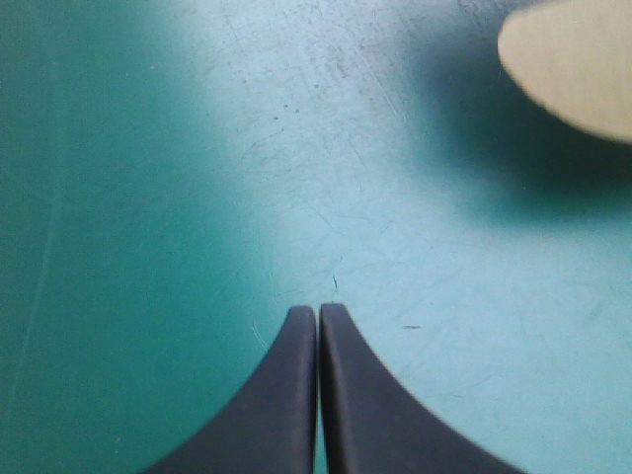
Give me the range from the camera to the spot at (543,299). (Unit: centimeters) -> 27.7
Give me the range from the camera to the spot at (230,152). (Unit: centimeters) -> 35.0
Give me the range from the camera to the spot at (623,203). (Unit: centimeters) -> 30.3
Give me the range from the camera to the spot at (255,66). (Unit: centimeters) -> 39.2
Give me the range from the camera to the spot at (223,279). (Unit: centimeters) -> 30.0
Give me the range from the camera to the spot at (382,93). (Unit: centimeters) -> 36.7
